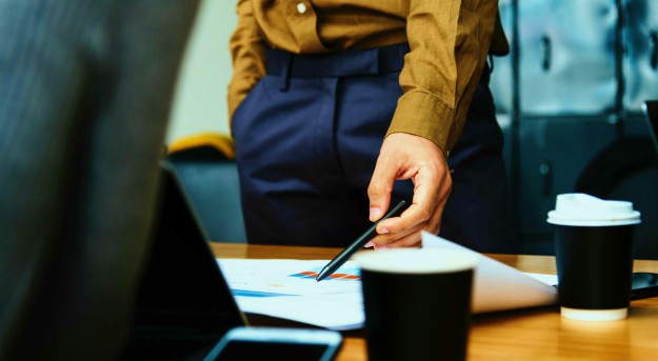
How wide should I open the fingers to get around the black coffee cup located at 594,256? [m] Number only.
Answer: 0.07
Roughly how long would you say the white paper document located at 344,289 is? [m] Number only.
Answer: 0.32
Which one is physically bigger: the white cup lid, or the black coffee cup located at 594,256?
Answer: black coffee cup
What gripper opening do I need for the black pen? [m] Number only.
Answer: 0.01
